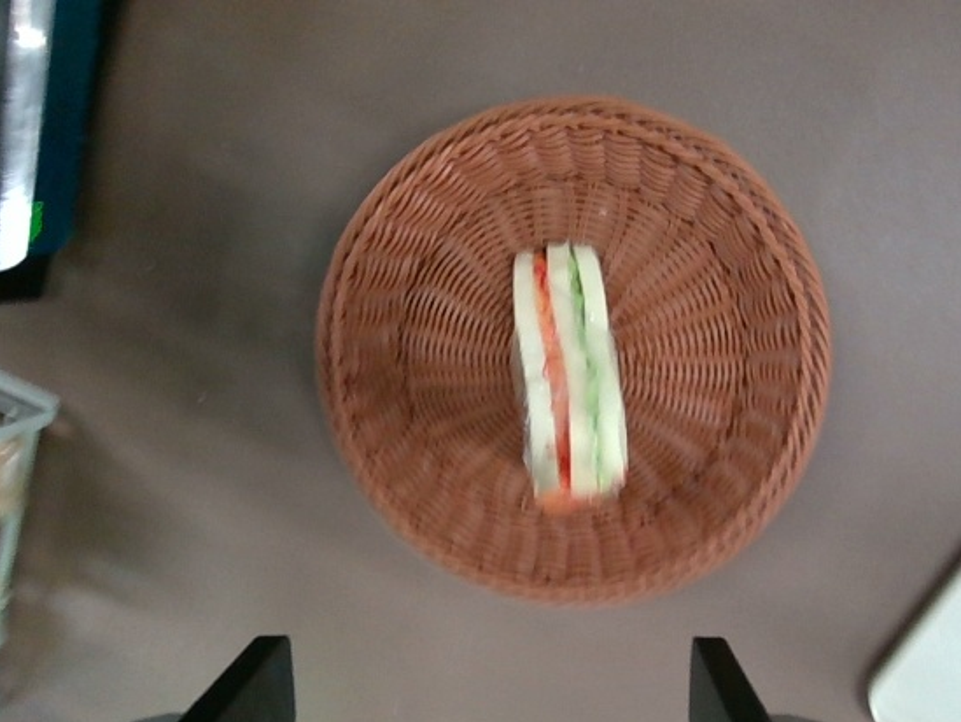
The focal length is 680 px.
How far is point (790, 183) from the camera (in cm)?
39.5
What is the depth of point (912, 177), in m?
0.39
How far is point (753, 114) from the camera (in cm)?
38.7
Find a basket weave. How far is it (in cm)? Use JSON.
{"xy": [711, 276], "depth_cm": 40.0}
